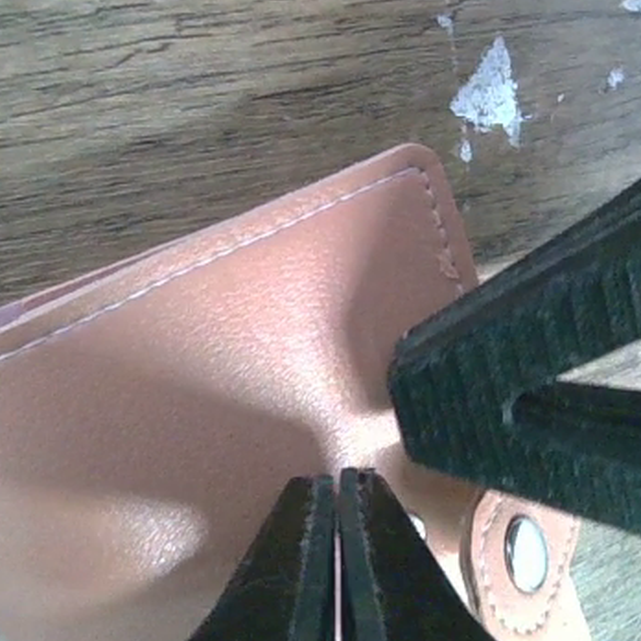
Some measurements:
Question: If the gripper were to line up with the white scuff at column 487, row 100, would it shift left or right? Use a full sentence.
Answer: For alignment with the white scuff at column 487, row 100, the direction of travel is right.

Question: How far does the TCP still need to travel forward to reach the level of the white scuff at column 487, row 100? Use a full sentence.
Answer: Ignoring sideways offset, the white scuff at column 487, row 100 is ahead of the fingertips along the approach axis by 2.2 in.

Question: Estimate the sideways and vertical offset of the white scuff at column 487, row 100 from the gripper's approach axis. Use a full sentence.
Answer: To center the white scuff at column 487, row 100 on the tool axis, the gripper moves 1.0 in to the right and 1.7 in up.

